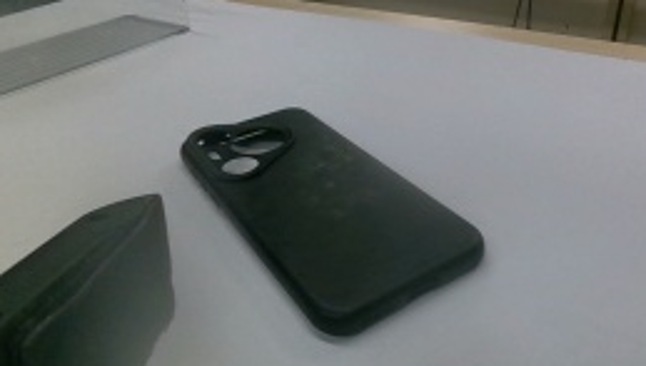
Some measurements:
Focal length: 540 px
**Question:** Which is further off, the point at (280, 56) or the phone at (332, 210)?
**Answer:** point at (280, 56)

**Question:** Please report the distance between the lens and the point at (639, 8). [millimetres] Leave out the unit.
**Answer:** 1338

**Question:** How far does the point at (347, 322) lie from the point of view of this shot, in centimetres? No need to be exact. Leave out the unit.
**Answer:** 19

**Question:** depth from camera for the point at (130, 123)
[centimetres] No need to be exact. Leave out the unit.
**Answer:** 35

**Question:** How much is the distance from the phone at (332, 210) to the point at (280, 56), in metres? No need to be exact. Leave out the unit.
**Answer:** 0.24

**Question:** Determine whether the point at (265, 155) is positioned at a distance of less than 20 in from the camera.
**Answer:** Yes

